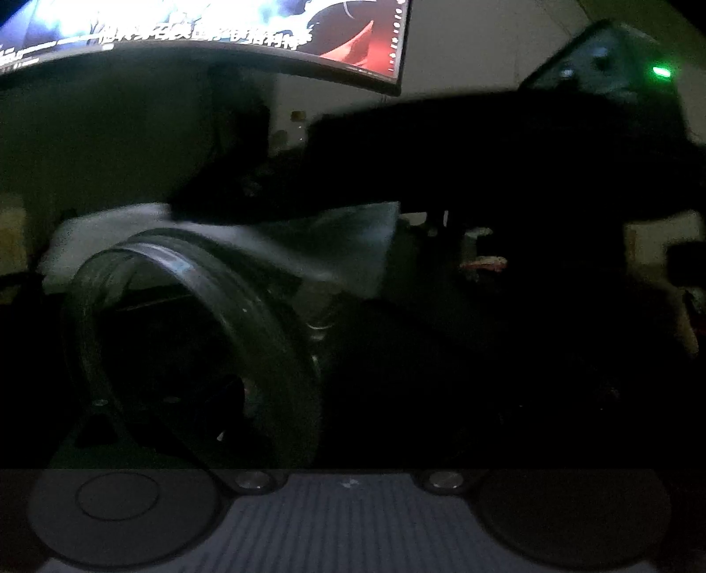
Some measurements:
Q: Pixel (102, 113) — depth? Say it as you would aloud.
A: forty-four centimetres
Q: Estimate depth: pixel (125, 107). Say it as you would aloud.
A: forty-six centimetres
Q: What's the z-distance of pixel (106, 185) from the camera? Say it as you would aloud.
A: fifty centimetres
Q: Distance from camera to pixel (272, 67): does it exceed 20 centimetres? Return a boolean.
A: true
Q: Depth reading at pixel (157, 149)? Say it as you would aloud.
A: fifty-three centimetres
